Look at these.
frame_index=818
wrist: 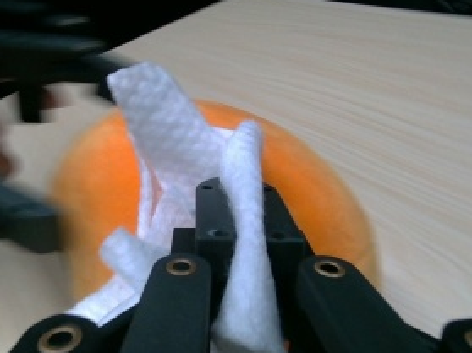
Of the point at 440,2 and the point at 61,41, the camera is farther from the point at 440,2.
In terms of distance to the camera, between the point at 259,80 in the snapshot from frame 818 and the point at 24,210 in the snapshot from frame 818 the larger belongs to the point at 259,80 in the snapshot from frame 818.
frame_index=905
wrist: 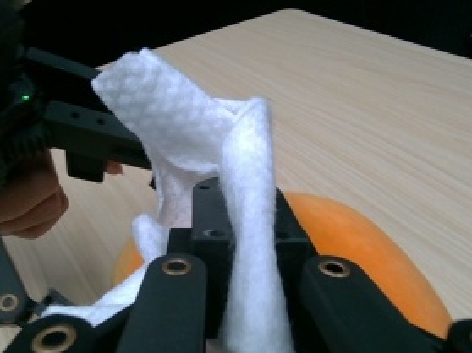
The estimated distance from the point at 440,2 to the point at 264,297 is 1786 mm.
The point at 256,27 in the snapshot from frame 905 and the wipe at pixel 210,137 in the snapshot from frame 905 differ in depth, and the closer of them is the wipe at pixel 210,137 in the snapshot from frame 905.
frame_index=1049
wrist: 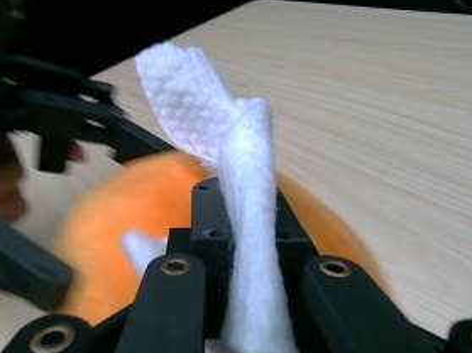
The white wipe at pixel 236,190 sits 88 mm from the camera.
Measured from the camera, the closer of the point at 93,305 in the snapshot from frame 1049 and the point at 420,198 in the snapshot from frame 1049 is the point at 93,305 in the snapshot from frame 1049.
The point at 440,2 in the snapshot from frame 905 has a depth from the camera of 1518 mm.
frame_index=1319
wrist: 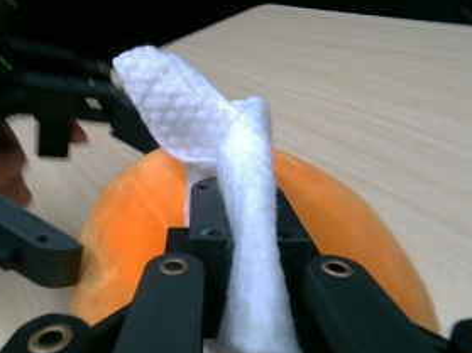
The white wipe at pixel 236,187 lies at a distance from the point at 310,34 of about 491 mm.
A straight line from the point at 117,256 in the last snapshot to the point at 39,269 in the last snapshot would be 36 mm long.
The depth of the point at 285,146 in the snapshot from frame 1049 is 314 mm.
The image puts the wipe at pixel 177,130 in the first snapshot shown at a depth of 109 mm.
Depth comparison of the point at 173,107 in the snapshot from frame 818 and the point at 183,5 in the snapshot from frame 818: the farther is the point at 183,5 in the snapshot from frame 818.
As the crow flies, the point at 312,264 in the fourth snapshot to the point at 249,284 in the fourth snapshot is 12 mm.
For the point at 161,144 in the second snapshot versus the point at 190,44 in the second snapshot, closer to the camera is the point at 161,144 in the second snapshot.
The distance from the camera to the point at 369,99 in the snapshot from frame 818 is 346 mm.
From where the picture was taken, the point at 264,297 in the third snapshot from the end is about 70 mm away.
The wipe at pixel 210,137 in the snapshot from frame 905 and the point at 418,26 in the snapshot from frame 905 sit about 1773 mm from each other.
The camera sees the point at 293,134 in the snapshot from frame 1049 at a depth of 326 mm.
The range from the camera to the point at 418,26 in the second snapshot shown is 1595 mm.
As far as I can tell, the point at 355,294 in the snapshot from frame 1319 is 63 mm from the camera.
